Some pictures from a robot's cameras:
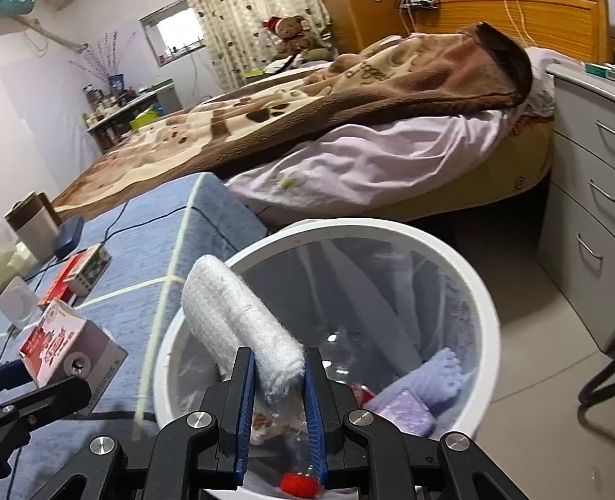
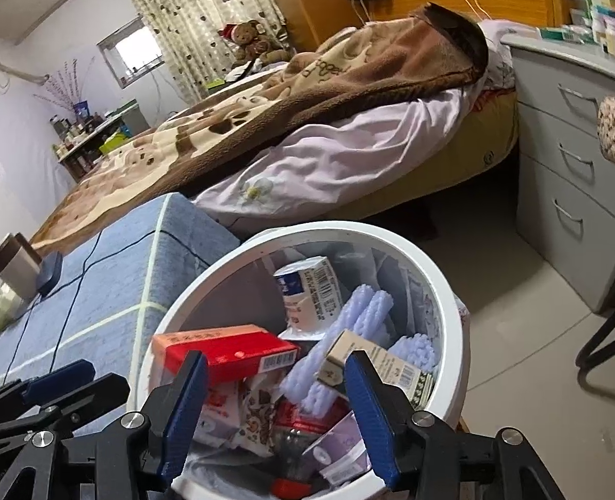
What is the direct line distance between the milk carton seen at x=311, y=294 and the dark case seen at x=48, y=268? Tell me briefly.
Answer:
Best guess: 55.7 centimeters.
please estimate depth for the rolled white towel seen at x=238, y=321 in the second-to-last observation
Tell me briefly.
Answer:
Maybe 12.9 centimeters.
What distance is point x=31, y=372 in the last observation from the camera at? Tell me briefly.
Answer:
Roughly 28.1 centimeters from the viewpoint.
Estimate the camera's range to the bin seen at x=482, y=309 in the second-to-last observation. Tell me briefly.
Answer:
I'd say 17.5 centimeters.
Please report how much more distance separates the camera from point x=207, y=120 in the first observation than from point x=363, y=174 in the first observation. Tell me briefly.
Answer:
Depth difference is 51.7 centimeters.
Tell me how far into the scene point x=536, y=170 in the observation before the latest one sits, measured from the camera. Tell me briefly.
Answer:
Close to 63.0 centimeters.
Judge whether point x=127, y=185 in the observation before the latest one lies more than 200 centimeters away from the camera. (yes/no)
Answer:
No.
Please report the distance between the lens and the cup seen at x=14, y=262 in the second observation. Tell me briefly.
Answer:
Approximately 42.0 centimeters.
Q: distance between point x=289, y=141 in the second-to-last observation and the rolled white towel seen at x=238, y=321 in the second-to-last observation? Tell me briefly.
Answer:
My estimate is 56.5 centimeters.
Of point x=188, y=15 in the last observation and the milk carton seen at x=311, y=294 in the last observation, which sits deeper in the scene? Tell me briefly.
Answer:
Point x=188, y=15 in the last observation is farther.
